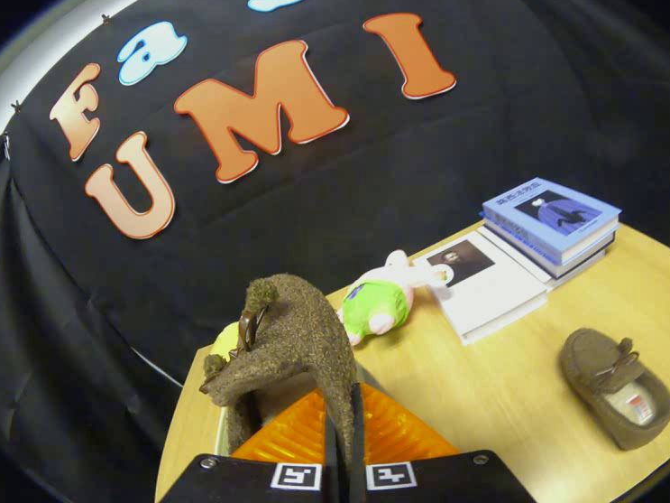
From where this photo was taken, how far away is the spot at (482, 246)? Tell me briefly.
21.8 in from the camera.
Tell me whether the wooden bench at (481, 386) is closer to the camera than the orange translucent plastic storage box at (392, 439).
Nope
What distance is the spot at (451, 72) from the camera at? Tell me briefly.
Somewhere near 23.3 in.
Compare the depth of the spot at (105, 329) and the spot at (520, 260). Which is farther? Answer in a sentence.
My answer is the spot at (105, 329).
